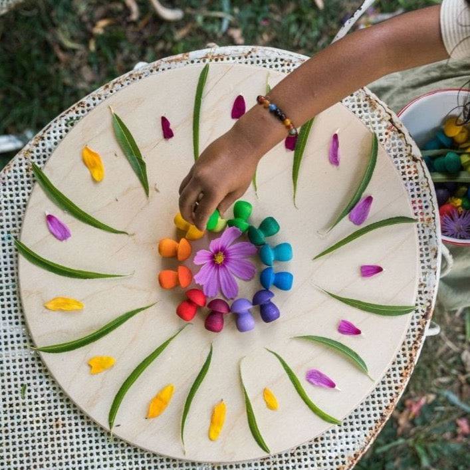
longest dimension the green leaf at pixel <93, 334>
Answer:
0.121 m
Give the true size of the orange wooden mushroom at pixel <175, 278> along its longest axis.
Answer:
0.033 m
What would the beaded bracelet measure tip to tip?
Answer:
0.045 m
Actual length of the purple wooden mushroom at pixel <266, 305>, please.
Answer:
0.031 m
